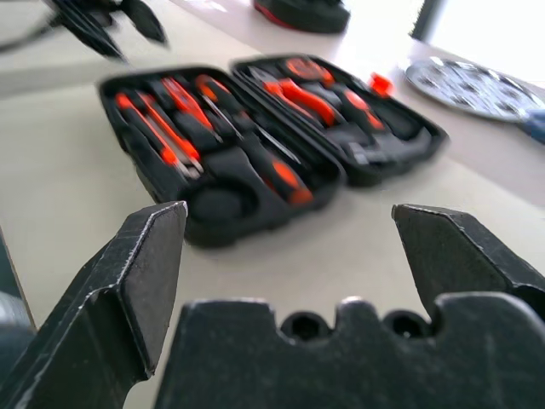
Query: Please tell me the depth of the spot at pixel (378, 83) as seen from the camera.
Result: 15.6 in.
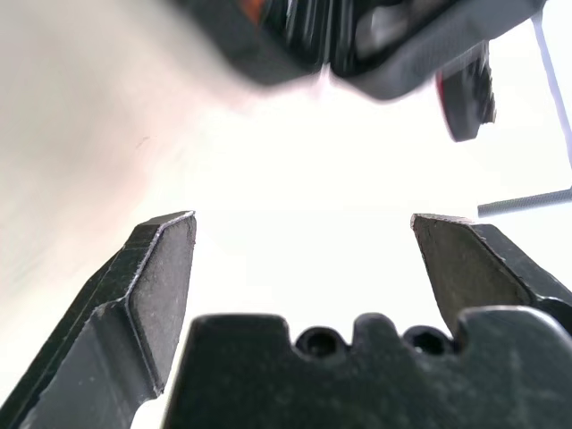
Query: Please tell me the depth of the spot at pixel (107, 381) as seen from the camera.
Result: 2.3 in.
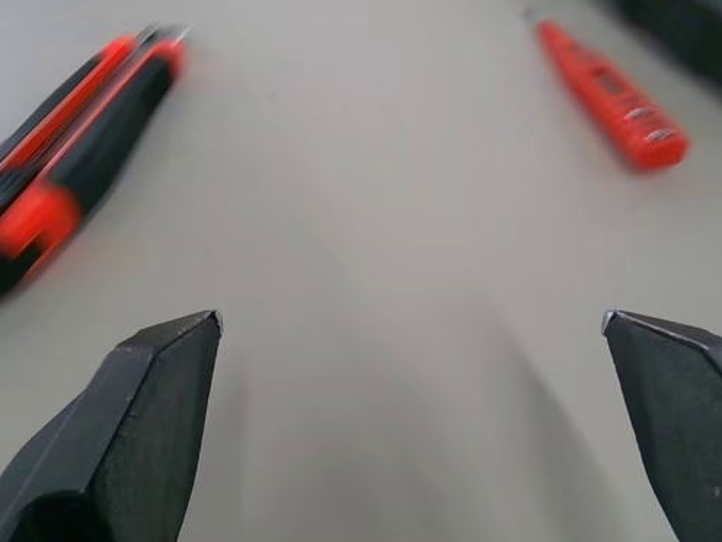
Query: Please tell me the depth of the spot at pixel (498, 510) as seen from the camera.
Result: 4.5 in.
